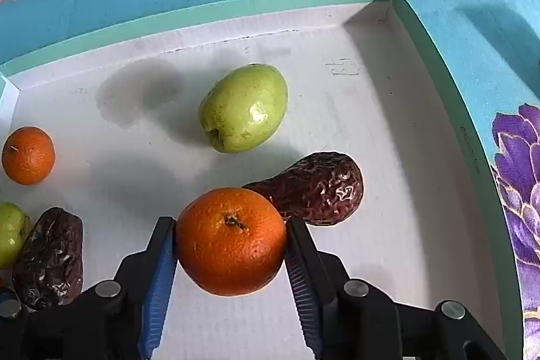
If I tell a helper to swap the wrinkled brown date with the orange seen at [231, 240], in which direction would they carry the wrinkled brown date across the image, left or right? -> left
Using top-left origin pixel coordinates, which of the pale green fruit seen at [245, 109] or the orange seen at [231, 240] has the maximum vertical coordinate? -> the orange
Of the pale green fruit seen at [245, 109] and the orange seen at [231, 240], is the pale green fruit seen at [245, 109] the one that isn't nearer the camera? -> yes
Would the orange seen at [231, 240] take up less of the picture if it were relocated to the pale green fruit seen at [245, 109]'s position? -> yes
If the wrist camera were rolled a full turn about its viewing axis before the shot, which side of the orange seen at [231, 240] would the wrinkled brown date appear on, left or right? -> right
